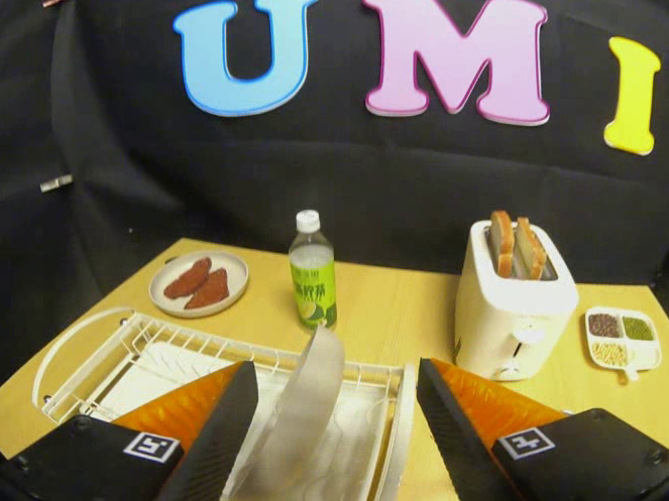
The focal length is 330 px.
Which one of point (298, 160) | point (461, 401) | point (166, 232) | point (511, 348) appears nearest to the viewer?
point (461, 401)

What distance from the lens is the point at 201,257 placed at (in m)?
0.635

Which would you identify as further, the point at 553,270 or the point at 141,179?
the point at 141,179

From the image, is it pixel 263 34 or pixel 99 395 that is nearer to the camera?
pixel 99 395

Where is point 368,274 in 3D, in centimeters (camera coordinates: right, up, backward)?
(6.7, -5.5, -64.3)

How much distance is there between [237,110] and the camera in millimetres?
567

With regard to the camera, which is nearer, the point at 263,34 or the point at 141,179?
the point at 263,34

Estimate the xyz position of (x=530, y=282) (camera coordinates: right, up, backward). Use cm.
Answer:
(21.5, -4.4, -31.8)

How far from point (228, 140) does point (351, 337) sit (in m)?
0.486

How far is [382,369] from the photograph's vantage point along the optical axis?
32.9cm

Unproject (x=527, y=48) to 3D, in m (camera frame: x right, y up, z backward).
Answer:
(0.346, 0.411, -0.407)

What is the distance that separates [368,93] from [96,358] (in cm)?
63.1

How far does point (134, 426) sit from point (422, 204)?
0.607m

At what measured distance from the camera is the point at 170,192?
0.722 m

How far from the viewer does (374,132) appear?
0.552 metres

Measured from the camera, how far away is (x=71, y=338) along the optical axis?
0.427 meters

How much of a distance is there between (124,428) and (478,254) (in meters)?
0.404

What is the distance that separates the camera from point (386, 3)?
0.410m

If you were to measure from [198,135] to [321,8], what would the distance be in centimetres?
38.5

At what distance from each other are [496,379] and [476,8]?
2.233ft

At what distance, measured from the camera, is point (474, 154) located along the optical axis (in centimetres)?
54.3

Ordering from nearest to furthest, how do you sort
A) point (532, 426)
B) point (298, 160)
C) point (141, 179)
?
point (532, 426), point (298, 160), point (141, 179)

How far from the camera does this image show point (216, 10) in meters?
0.450
